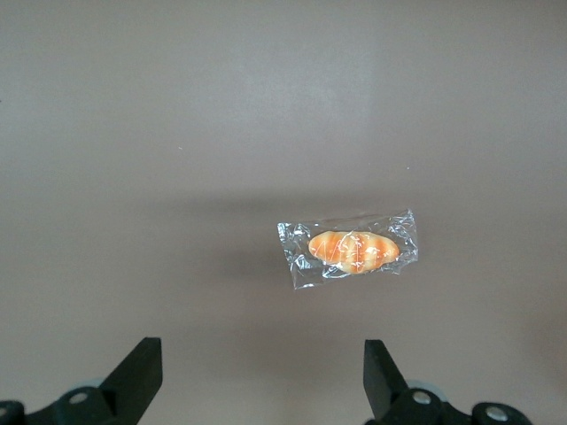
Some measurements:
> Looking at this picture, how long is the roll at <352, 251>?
Maybe 5.1 in.
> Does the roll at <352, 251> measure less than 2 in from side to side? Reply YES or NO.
NO
